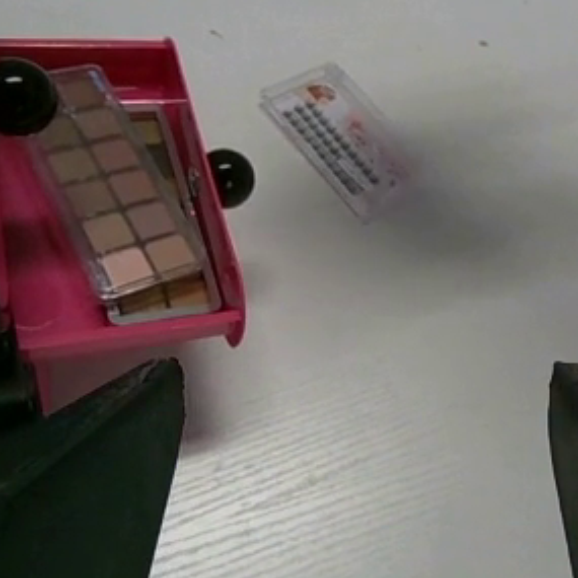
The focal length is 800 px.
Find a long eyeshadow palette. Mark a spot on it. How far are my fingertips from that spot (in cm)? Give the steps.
Where the fingertips would meet: at (361, 379), depth: about 14.9 cm
Long eyeshadow palette: at (136, 242), depth: about 36.3 cm
Ahead = object depth - fingertip depth = 36.3 - 14.9 = 21.4 cm
Right of the fingertips: about -11.0 cm
Down from the fingertips: about -3.8 cm
Straight-line distance = sqrt(ahead^2 + right^2 + down^2) = sqrt(21.4^2 + (-11.0)^2 + (-3.8)^2) = 24.4 cm
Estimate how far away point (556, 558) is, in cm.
42.1
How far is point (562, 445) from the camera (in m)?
0.137
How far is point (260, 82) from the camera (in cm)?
54.9
